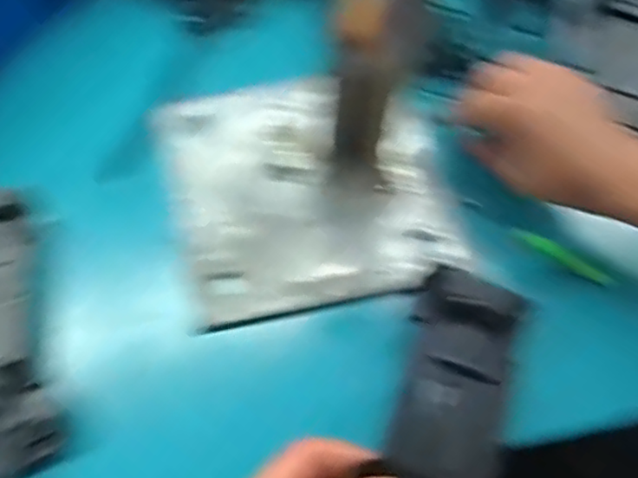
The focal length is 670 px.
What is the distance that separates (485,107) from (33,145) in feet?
1.239

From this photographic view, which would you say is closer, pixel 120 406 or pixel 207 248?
pixel 120 406

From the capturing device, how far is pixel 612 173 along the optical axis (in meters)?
0.439

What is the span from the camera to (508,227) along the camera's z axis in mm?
496

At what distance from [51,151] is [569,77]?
429 millimetres

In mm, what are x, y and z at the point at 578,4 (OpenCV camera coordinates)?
(215, -196, 570)

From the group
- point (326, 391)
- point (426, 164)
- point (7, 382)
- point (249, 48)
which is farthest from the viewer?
point (249, 48)

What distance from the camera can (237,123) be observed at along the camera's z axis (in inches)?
20.58

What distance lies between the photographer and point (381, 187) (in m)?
0.502

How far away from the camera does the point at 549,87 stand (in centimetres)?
46.1

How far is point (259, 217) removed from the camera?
48.8cm

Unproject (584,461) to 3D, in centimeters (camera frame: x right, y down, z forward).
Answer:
(16.1, 13.5, 42.9)

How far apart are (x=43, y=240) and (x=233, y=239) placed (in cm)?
13.4

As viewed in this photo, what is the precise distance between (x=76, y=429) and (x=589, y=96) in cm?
40.5

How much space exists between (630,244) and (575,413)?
0.133m

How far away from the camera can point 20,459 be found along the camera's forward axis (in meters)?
0.396

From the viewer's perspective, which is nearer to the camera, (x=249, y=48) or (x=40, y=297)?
(x=40, y=297)

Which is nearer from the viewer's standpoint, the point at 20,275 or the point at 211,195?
the point at 20,275

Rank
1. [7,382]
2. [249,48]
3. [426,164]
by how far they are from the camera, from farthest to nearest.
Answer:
[249,48] → [426,164] → [7,382]

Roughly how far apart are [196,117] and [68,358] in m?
0.211

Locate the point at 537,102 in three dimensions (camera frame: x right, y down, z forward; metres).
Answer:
(0.145, -0.091, 0.457)

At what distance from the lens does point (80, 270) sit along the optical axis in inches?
18.03

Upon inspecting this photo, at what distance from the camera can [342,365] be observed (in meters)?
0.460
